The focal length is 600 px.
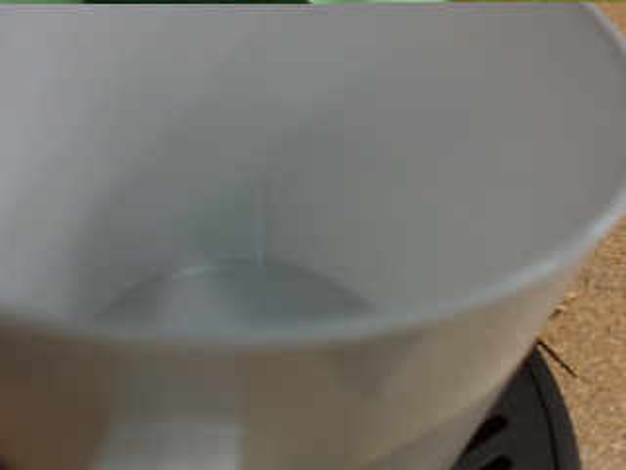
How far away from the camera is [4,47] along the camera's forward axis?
0.315 feet

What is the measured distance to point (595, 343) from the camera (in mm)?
175

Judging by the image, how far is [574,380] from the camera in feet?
0.543

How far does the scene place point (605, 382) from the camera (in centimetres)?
16.6

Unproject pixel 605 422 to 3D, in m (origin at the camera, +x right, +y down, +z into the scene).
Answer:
(0.074, 0.049, 0.157)

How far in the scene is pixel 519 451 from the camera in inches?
4.52

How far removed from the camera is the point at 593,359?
17.1 cm

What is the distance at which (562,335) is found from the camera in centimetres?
17.6

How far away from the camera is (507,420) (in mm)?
119

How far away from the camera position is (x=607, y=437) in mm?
154

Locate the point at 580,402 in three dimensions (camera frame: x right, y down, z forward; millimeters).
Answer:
(68, 45, 161)
